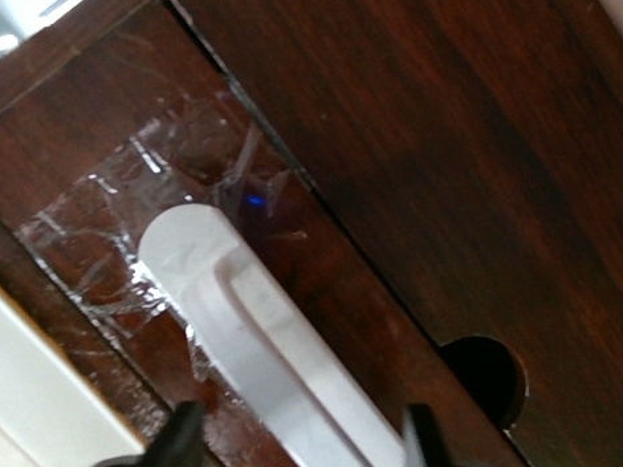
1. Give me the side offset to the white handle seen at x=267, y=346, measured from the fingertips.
left by 0.3 inches
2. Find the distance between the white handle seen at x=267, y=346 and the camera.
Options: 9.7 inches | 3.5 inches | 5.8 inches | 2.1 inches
5.8 inches
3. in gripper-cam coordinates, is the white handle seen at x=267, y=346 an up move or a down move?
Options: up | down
up
